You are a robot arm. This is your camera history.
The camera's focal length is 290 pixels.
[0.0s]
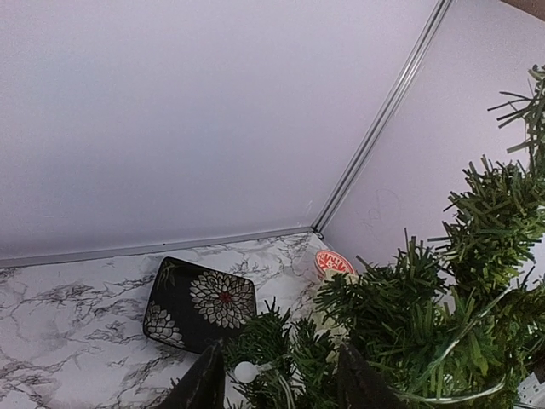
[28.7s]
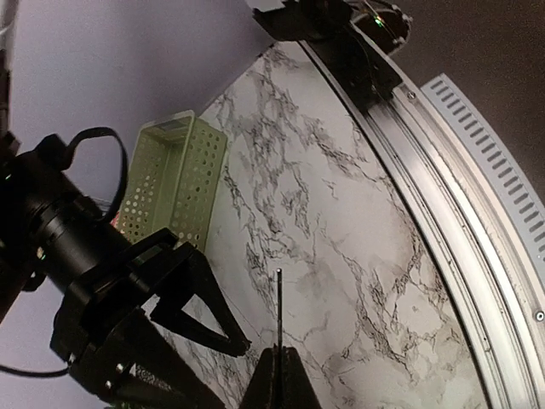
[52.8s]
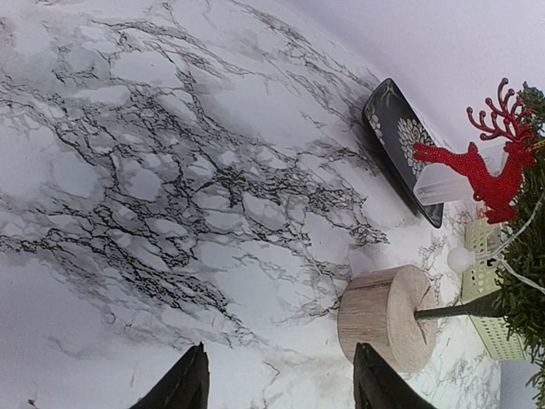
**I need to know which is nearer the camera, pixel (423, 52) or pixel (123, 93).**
pixel (123, 93)

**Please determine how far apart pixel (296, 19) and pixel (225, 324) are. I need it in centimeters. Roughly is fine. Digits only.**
40

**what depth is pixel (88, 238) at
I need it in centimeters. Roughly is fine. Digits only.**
14

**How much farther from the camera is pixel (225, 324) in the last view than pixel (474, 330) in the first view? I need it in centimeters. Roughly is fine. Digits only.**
7

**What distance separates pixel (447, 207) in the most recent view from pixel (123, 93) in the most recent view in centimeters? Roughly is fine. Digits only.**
52

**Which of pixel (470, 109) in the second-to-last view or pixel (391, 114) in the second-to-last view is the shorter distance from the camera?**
pixel (470, 109) in the second-to-last view

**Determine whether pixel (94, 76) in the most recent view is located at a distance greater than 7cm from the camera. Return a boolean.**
true

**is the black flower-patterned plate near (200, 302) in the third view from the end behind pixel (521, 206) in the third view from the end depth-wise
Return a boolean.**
true

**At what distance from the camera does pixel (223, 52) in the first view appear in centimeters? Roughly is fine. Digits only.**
42

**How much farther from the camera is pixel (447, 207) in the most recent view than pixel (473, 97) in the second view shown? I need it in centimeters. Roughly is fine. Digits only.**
21

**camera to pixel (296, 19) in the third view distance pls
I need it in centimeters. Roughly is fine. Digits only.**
36

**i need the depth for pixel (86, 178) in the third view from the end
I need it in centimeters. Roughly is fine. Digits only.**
41

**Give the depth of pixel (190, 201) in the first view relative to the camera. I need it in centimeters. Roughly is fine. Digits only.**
59

